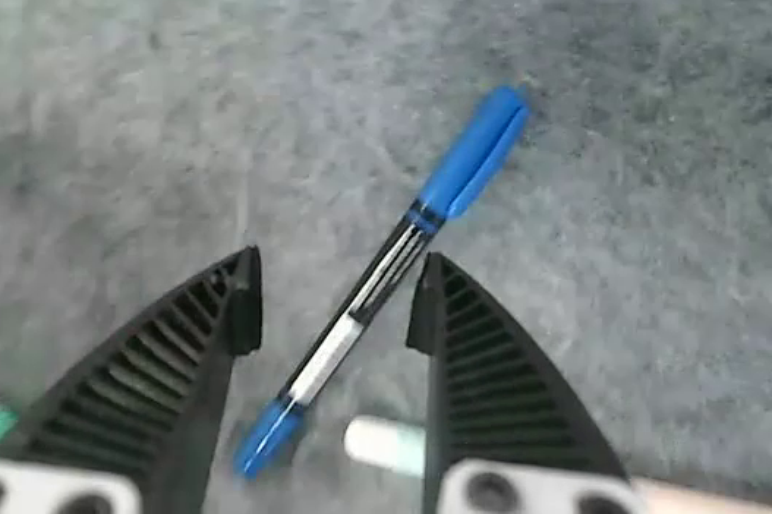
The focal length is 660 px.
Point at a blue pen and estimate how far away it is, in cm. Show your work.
Position in the image: (476, 154)
Edge pixels: (249, 476), (519, 94)
Size in the image = √((519 − 249)² + (476 − 94)²) = 468 px
Physical size ≈ 14.4 cm
Distance = focal length × physical size ÷ size in the image = 660 × 14.4 ÷ 468 = 20.3 cm
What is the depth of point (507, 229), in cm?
19.8
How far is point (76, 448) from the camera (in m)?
0.08
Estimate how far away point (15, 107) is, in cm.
24.0
